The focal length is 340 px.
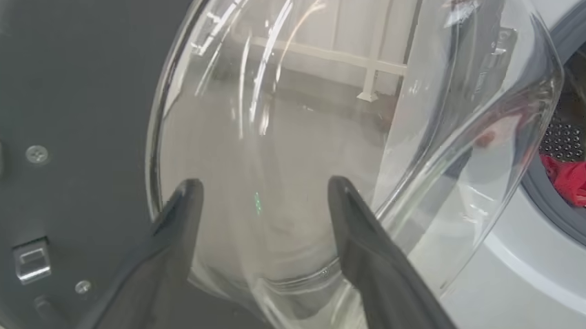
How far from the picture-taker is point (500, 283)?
0.49 meters

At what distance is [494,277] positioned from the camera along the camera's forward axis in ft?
1.62

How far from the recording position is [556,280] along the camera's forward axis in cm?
46.6

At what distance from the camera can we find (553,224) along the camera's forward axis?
0.44 metres

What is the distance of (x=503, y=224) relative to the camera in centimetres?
47.3

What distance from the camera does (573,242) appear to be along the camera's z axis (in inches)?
17.27

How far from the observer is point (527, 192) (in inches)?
17.45
